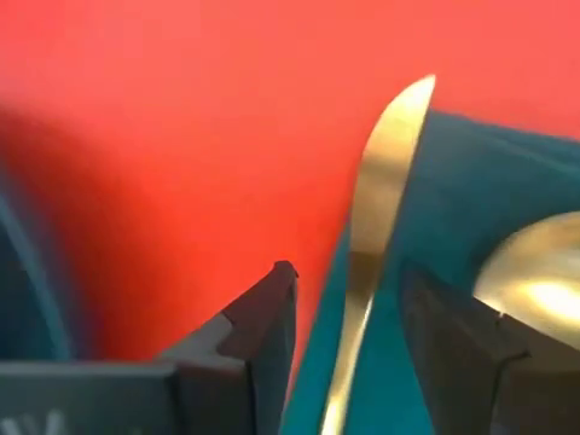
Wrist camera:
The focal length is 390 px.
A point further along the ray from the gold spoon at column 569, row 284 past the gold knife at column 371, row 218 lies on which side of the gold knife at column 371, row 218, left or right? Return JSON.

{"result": "left"}

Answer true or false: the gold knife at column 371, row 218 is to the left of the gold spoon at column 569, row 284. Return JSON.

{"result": "true"}

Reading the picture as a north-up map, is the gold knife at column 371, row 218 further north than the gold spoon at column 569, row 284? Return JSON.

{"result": "yes"}

